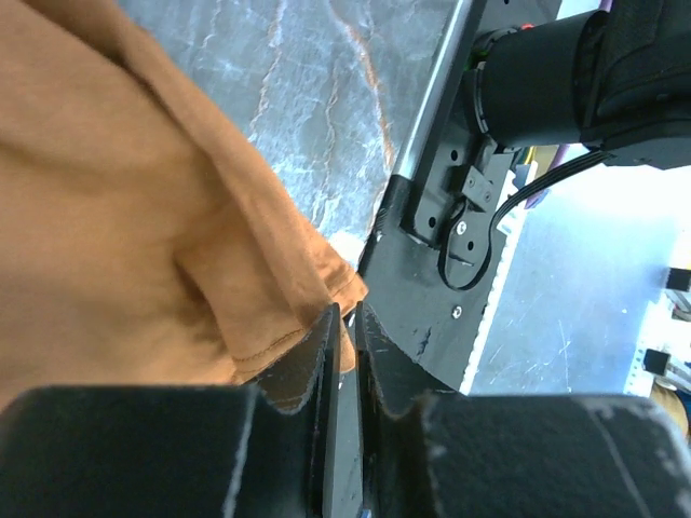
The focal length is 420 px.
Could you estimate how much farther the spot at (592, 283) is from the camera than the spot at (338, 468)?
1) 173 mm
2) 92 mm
1) 173 mm
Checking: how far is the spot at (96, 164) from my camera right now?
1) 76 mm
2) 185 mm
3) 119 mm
3) 119 mm
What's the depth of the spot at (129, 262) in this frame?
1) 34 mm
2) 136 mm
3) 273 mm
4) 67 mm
2) 136 mm
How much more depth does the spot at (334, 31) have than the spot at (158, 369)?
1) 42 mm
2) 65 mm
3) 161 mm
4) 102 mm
1) 42 mm
